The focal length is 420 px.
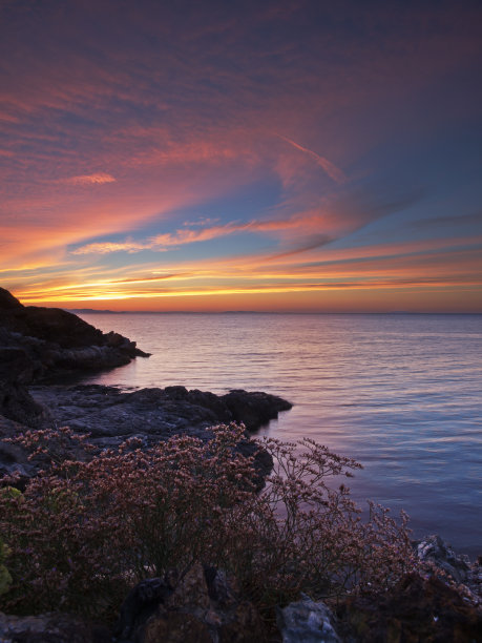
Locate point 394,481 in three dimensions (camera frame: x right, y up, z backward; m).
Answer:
(5.14, -5.37, -14.08)

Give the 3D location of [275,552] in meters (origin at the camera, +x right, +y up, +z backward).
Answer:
(0.32, -2.16, -3.94)

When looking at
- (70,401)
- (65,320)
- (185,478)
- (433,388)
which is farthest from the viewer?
(65,320)

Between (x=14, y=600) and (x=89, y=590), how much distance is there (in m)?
0.58

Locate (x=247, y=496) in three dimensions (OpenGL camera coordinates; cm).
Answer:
(6, -178, -429)

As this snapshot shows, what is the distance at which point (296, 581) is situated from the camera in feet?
12.6

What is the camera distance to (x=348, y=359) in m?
55.8

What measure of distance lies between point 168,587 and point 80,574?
74 centimetres

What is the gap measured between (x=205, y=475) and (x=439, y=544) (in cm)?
620

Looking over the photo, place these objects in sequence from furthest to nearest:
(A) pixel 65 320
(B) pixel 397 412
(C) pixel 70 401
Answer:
(A) pixel 65 320
(B) pixel 397 412
(C) pixel 70 401

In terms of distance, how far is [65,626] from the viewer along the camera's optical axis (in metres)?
2.74

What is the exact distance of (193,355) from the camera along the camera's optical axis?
6338cm

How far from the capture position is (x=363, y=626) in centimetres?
304

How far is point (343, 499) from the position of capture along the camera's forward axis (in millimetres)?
5195

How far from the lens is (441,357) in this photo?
5822 centimetres

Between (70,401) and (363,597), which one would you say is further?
(70,401)

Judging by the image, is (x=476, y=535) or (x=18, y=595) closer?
(x=18, y=595)

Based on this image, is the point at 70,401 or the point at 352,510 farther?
the point at 70,401

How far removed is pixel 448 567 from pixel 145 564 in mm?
5946

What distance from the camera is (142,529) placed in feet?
12.3

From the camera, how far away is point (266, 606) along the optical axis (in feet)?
11.8

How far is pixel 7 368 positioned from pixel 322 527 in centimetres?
2006

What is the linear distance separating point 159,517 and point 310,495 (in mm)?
1559
